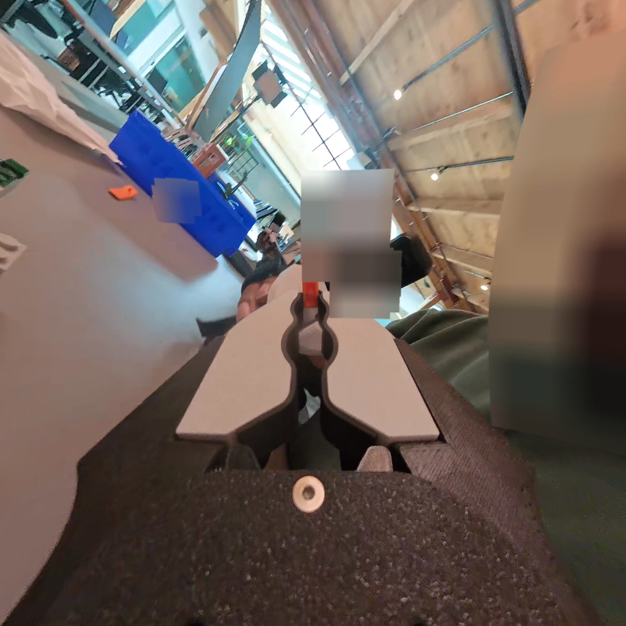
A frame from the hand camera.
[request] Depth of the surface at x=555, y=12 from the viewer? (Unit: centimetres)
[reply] Somewhere near 193.3 centimetres.
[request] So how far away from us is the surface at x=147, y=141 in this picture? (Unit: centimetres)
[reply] The camera is 48.3 centimetres from the surface at x=147, y=141.
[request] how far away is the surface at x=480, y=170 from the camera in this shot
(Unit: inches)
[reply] 139.3 inches from the camera.
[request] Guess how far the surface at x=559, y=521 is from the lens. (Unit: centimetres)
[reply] Maybe 18.1 centimetres.
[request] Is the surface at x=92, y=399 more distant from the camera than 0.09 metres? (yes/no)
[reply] yes
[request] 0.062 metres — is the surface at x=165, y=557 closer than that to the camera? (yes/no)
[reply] yes
